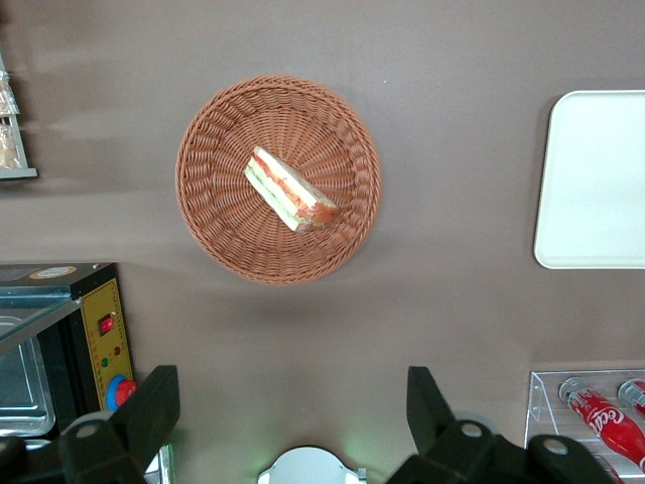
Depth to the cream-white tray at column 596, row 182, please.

58.5cm.

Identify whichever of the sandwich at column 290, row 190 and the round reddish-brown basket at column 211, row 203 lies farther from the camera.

Probably the round reddish-brown basket.

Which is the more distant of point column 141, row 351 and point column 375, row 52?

point column 141, row 351

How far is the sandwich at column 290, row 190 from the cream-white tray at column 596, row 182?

I'd say 46.1cm.

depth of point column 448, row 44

Depth: 54.9cm.

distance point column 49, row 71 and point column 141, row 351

About 46.1cm.

